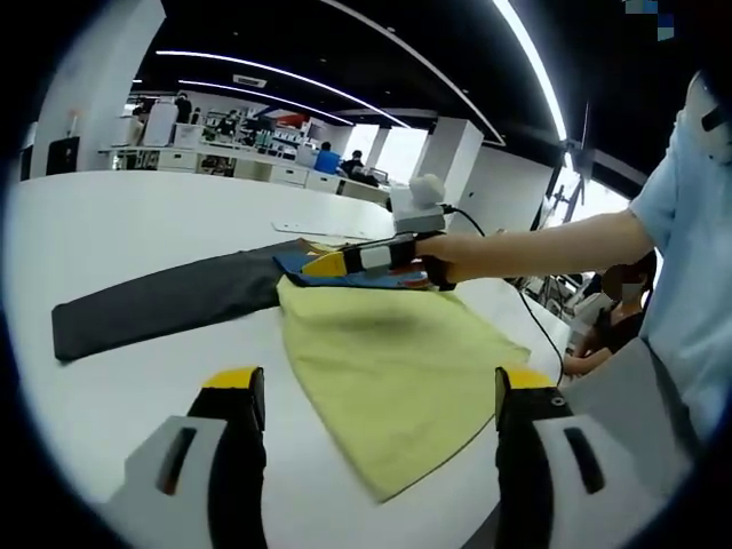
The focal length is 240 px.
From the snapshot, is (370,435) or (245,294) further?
(245,294)

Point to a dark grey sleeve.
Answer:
(160,304)

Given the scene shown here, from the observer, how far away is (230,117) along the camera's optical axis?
3927 millimetres

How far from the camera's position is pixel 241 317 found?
227mm

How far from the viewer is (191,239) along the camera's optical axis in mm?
317

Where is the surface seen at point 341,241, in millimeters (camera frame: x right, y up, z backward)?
(-84, 61, -559)

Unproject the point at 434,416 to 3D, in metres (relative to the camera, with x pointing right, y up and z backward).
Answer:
(0.054, -0.143, -0.195)

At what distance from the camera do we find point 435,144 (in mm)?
4215

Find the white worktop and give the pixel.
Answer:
(137, 229)

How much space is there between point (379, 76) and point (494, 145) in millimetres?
2902

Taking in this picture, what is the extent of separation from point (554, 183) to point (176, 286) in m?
1.306

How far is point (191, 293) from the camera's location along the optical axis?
0.218 m

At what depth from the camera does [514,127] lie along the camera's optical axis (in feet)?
10.758

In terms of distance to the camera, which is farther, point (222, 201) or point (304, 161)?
point (304, 161)

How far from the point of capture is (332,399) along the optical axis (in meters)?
0.181

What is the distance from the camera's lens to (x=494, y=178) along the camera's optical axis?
4.502 meters

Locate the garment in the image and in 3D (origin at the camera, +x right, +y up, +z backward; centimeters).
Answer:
(389, 356), at (1.4, -9.9, -25.7)

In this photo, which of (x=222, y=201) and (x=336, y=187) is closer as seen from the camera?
(x=222, y=201)

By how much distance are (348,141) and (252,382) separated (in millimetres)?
6777

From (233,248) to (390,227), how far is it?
25.18 inches
